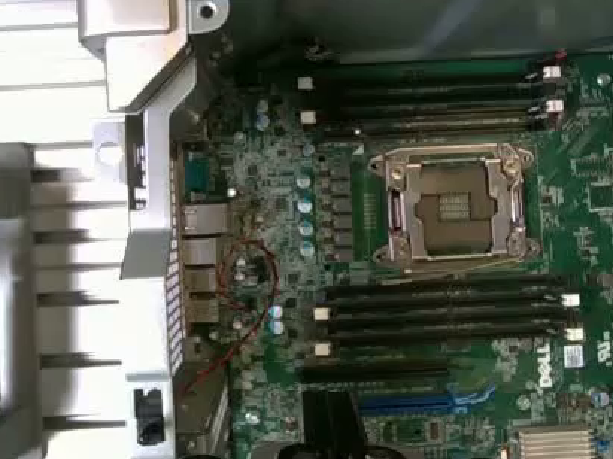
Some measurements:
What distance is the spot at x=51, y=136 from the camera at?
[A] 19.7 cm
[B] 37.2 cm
[B]
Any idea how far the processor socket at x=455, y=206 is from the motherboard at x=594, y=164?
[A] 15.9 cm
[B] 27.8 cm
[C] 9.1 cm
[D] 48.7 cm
[C]
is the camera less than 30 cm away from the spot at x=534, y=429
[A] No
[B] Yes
[A]
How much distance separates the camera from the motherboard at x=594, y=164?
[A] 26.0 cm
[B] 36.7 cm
[B]
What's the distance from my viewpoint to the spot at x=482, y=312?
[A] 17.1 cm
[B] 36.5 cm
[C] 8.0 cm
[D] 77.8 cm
[B]
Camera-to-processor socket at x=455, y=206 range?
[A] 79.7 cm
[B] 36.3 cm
[B]
